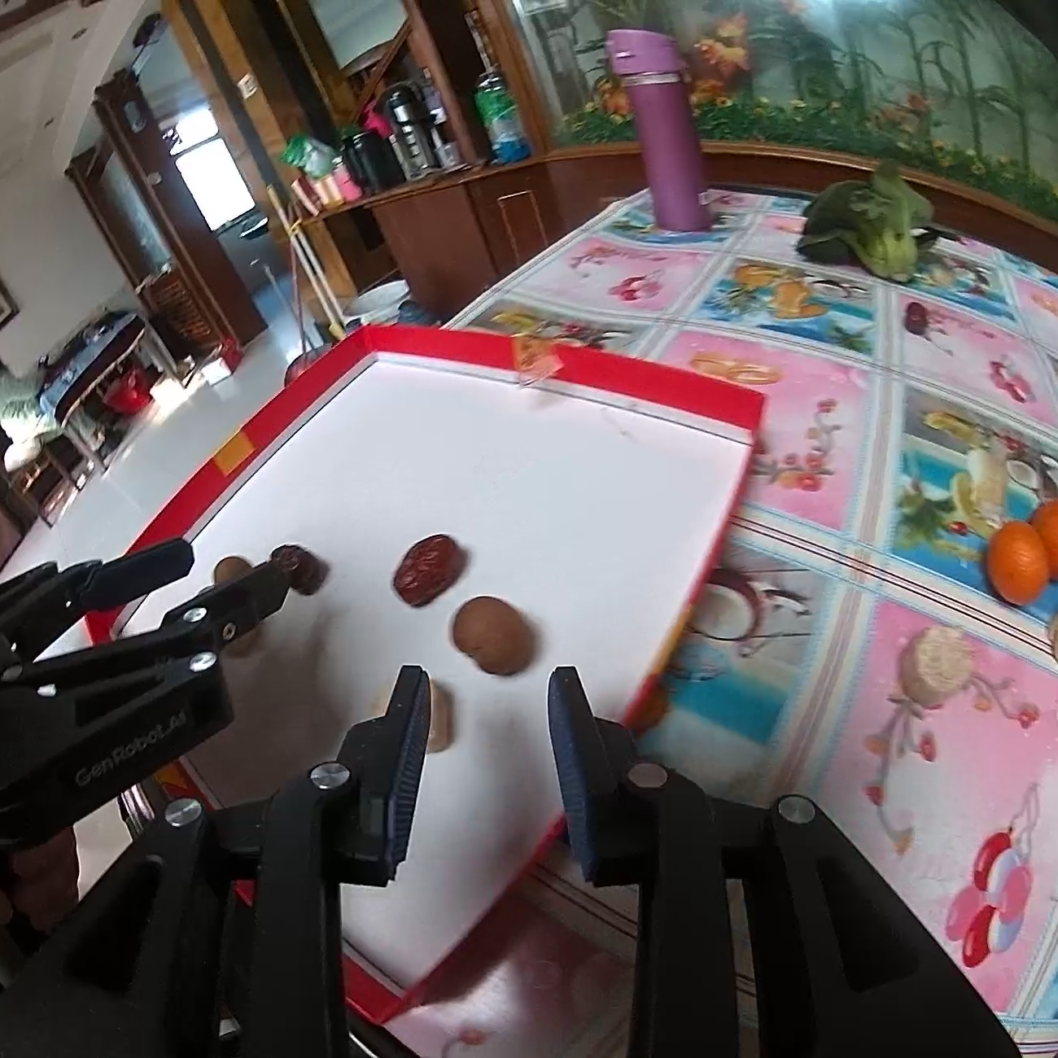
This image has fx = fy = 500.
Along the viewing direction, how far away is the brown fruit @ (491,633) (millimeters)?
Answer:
The brown fruit @ (491,633) sits about 154 mm away.
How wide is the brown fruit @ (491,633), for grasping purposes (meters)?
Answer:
Around 0.029 m across.
